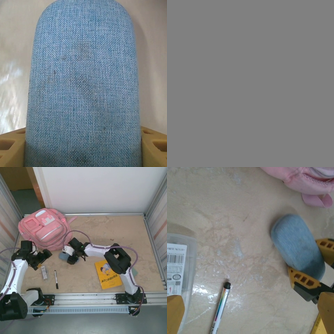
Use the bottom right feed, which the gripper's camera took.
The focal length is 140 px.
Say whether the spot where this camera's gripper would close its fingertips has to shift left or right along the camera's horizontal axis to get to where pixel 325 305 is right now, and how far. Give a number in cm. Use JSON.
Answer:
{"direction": "right", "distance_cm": 4.7}

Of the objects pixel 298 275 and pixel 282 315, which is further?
pixel 282 315

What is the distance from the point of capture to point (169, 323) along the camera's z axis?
7.8cm

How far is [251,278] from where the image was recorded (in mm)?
233

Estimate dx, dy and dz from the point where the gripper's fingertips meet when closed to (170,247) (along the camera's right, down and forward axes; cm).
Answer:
(-8.7, -3.8, 5.2)

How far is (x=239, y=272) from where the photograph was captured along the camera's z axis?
0.219 metres

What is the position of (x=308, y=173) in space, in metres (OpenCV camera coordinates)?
(0.074, -0.098, 0.173)

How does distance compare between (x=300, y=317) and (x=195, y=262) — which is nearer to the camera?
(x=195, y=262)

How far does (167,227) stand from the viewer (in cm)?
15.5

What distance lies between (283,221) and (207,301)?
16.6cm

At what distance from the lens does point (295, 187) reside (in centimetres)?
19.7

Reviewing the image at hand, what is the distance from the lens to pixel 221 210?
0.180 meters

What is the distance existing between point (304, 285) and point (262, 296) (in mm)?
85

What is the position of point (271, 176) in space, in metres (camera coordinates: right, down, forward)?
(0.031, -0.110, 0.202)

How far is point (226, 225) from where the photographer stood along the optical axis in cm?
18.8

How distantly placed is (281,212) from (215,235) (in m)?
0.116

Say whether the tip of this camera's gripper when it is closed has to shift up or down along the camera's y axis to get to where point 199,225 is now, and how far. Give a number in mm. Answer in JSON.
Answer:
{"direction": "up", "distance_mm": 66}

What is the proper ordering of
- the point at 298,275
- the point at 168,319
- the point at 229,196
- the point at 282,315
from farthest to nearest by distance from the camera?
the point at 282,315
the point at 298,275
the point at 229,196
the point at 168,319

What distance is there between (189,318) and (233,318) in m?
0.074

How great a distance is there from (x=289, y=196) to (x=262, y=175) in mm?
61

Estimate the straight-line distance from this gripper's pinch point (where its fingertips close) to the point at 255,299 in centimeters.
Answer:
16.6

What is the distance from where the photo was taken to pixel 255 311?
25.8 cm

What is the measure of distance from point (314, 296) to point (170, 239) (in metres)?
0.195

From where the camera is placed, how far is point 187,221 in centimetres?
16.3

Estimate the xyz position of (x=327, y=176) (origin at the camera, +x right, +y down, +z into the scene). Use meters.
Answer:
(0.098, -0.094, 0.173)

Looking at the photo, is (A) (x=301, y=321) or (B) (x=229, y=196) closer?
(B) (x=229, y=196)

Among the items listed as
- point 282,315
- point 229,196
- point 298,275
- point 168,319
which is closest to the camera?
point 168,319
